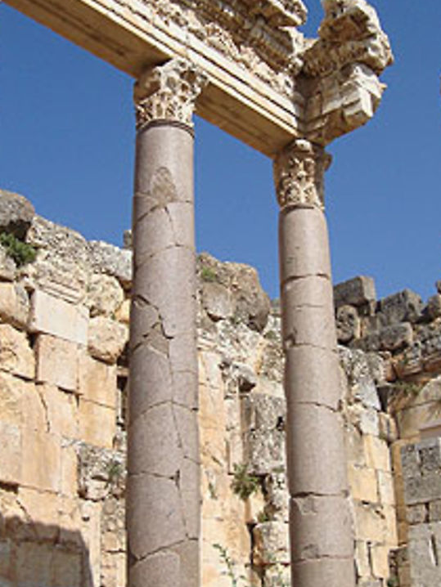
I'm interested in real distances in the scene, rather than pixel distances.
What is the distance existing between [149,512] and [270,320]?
8730 millimetres

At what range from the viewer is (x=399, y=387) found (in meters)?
19.8

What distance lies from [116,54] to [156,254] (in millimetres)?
2680

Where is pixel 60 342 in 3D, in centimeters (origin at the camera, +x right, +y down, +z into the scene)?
(-222, 67, 1426)

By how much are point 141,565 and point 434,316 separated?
11737 millimetres

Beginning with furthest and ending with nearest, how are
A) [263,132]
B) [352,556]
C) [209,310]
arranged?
[209,310], [263,132], [352,556]

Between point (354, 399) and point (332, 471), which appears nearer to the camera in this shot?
point (332, 471)

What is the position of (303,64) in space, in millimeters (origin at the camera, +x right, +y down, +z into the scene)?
(1144, -3146, 13993)

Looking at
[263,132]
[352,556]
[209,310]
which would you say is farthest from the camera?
[209,310]

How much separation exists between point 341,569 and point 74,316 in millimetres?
5374

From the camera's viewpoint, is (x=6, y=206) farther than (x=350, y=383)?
No

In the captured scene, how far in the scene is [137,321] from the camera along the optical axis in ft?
35.4

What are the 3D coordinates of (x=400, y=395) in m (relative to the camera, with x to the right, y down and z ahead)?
(3.46, 1.96, 19.76)

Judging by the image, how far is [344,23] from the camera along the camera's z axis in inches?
530

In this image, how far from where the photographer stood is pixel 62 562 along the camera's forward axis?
13172 mm

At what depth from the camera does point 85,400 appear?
14342mm

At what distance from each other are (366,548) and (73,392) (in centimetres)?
654

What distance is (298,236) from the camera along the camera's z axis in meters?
13.3

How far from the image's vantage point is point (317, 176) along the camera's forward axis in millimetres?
13768

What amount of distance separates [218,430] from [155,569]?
6.34 meters

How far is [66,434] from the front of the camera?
45.6ft

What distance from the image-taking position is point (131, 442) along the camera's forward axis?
1033 centimetres

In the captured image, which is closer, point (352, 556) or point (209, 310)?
point (352, 556)
